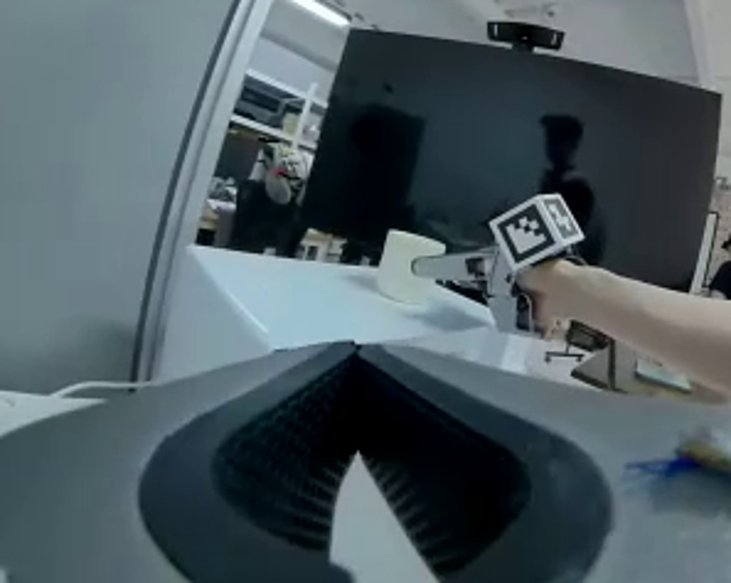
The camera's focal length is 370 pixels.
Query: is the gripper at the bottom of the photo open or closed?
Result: its two dark fingers meet at the tips, so it looks closed.
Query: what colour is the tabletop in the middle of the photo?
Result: white
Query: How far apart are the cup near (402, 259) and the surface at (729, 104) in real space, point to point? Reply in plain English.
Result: Somewhere around 166.9 inches.
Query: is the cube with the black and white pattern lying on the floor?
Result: no, it's up in the air on a device by someone's hand.
